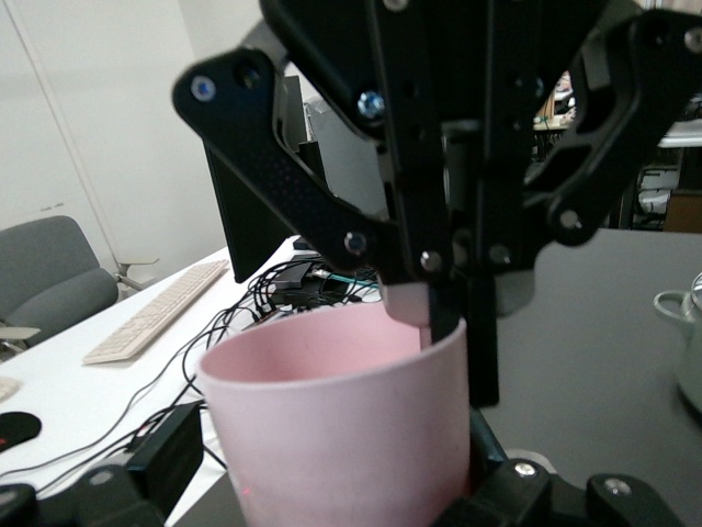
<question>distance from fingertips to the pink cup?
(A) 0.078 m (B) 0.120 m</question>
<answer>A</answer>
